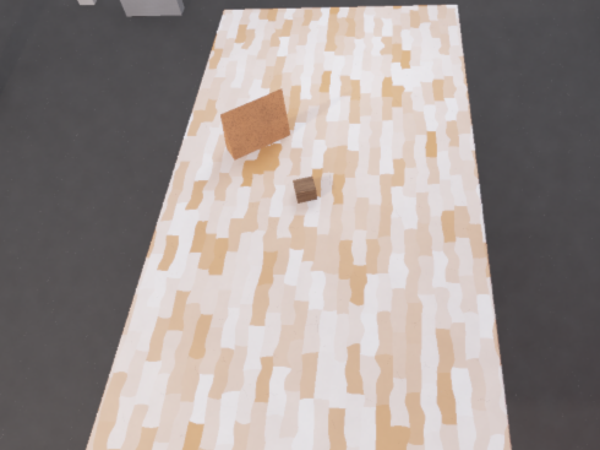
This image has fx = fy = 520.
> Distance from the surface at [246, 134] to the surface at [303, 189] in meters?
About 0.19 m.
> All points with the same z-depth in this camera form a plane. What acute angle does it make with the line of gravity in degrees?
About 51 deg.
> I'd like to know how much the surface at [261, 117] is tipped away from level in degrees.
About 90 deg.
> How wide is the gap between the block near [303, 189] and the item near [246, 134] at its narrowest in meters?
About 0.15 m.
